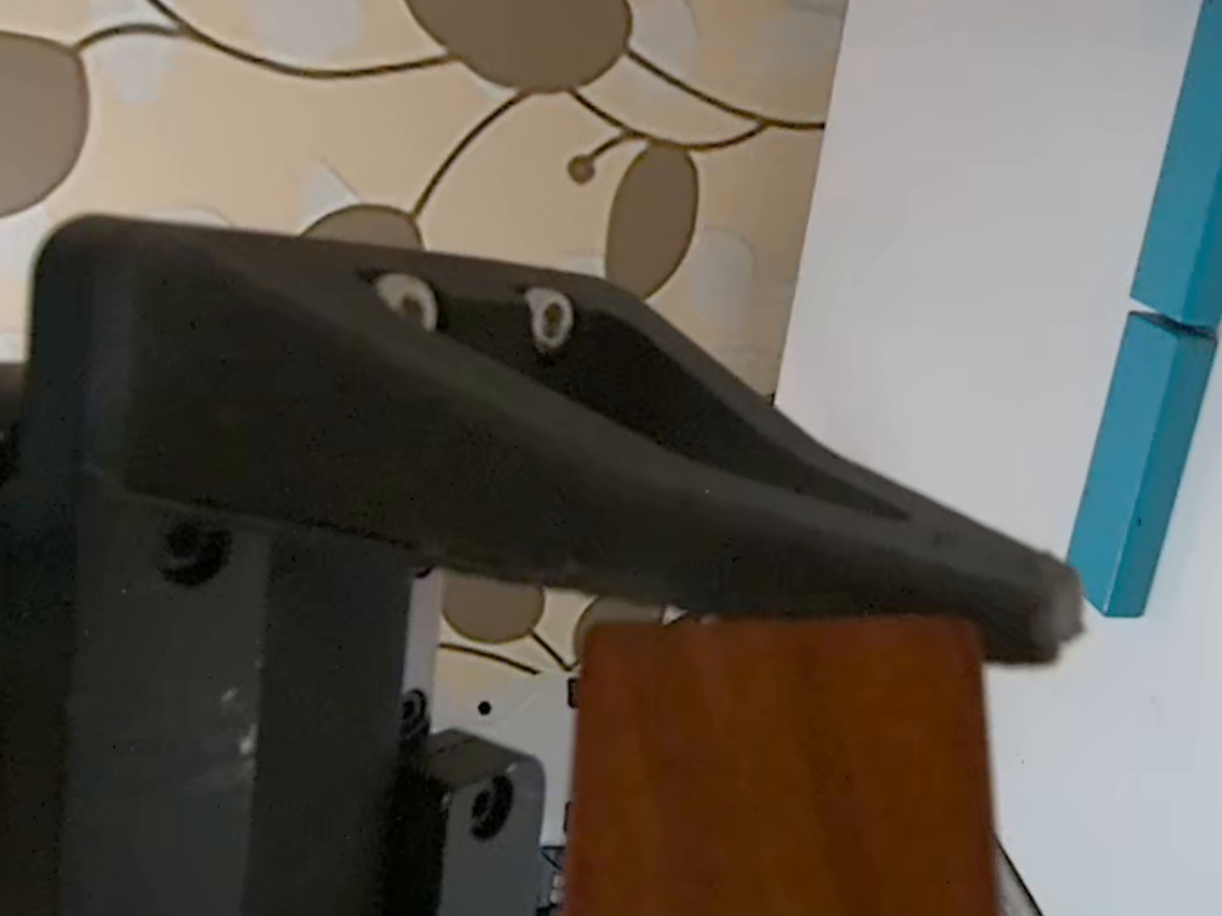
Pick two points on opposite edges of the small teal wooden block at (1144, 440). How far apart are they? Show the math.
Physical size ≈ 8.6 cm
Opposite edges: (1100, 612), (1174, 324)
Apparent size = √((1174 − 1100)² + (612 − 324)²) = 297 px
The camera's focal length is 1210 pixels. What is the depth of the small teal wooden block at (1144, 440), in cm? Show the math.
Distance = focal length × physical size ÷ apparent size = 1210 × 8.6 ÷ 297 = 35.0 cm
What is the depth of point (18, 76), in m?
0.653
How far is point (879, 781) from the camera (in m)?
0.084
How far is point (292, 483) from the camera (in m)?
0.103
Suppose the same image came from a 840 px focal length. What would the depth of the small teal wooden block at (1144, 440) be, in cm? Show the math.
Distance = focal length × physical size ÷ apparent size = 840 × 8.6 ÷ 297 = 24.3 cm
